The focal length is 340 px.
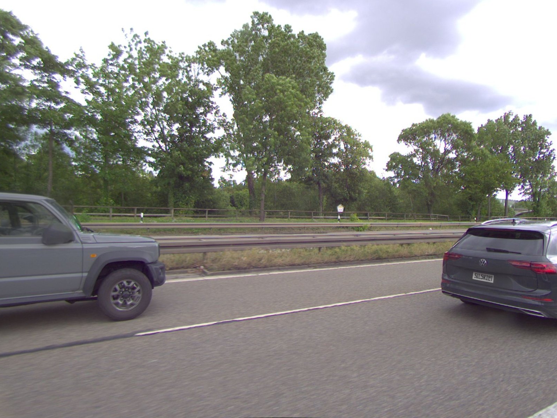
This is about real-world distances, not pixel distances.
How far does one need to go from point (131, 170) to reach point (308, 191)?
2372cm

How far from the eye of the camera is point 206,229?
22399 millimetres

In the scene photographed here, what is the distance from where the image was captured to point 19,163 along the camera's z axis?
30136 mm

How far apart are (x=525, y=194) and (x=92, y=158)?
8045cm

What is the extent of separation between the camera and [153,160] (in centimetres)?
2834

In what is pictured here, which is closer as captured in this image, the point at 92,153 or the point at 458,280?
the point at 458,280

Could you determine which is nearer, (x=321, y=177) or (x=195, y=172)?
(x=195, y=172)

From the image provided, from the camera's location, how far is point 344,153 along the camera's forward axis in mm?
39405

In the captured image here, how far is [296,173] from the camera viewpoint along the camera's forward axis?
1373 inches

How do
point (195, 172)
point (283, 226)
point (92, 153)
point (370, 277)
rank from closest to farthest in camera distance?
point (370, 277) < point (283, 226) < point (195, 172) < point (92, 153)

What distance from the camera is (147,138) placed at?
103ft

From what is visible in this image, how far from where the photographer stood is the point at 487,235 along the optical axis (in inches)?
169

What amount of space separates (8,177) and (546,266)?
31.8 meters

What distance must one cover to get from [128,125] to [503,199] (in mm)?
63273

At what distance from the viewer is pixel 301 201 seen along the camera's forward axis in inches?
1739

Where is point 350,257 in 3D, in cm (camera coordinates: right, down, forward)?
(228, 148, 1085)

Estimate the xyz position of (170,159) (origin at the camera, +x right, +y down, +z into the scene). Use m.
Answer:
(-8.94, -3.95, 28.48)

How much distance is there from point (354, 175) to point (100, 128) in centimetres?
2625

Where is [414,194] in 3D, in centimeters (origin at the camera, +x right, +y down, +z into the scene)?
(2226, -225, 5579)

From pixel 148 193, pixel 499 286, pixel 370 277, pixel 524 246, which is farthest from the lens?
pixel 148 193

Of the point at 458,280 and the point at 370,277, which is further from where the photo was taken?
the point at 370,277

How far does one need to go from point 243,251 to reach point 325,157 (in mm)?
29448

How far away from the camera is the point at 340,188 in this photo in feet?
133
